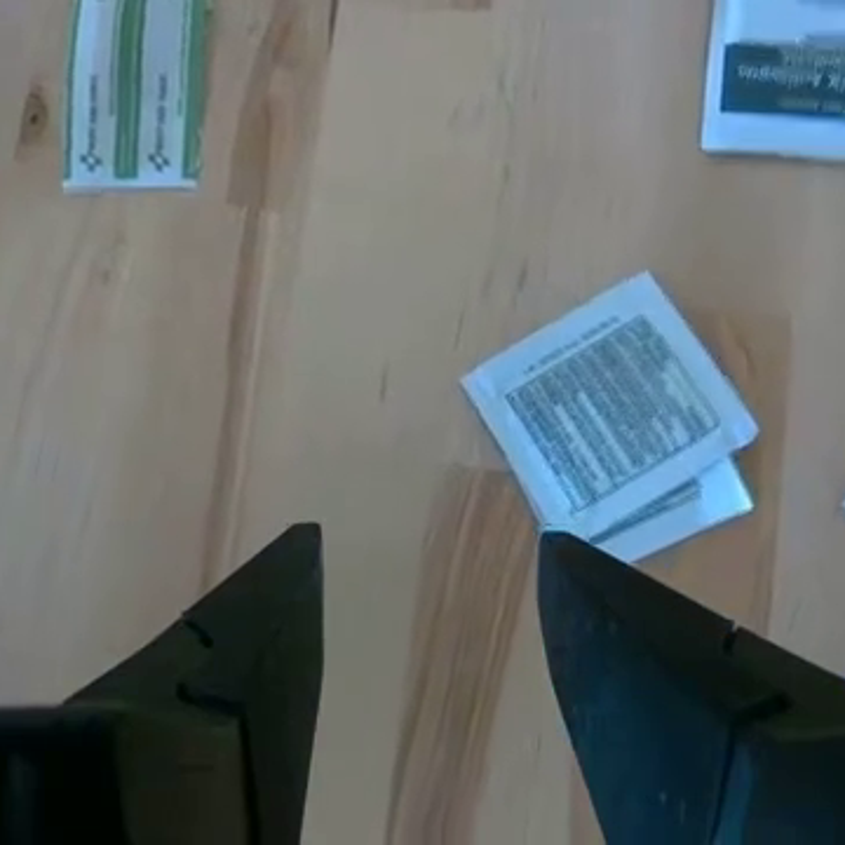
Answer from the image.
Along its own axes, the gripper should go toward the green-striped packet located at <137, 59> by 7.8 cm to the left and 8.1 cm up.
Pointing the fingers straight at the green-striped strip located at <132, 144> calls for a shift of 7.8 cm to the left and 5.8 cm up.
Only counting the approach direction, the green-striped strip located at <132, 144> is forward of the fingertip plane by 13.3 cm.
Moving straight along its axis, the tool tip reaches the level of the green-striped packet located at <137, 59> after 14.4 cm.
